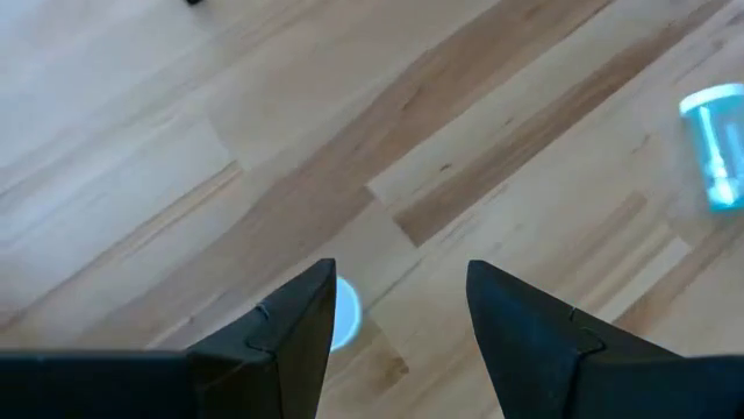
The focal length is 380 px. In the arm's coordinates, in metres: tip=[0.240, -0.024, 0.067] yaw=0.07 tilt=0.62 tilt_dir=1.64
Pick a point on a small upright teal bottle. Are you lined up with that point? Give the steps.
Small upright teal bottle: at (347, 313)
Spot straight below the gripper: (395, 294)
Gap right in the picture ≈ -0.024 m
Gap up in the picture ≈ -0.009 m
Picture right, in the arm's axes = (cos(yaw), sin(yaw)) = (cos(0.07), sin(0.07)) = (0.998, 0.070)
Picture up, in the arm's axes = (-sin(yaw), cos(yaw)) = (-0.070, 0.998)
Move = gap right · picture right + gap up · picture up = -0.024 · (0.998, 0.070) + (-0.009) · (-0.070, 0.998) = (-0.023, -0.011) m
New position = tip + move = (0.240, -0.024) + (-0.023, -0.011) = (0.217, -0.035) m
Length of the move = √((-0.023)² + (-0.011)²) = 0.025 m
Lined up (within 0.02 m)? 0.025 ≥ 0.02, so no
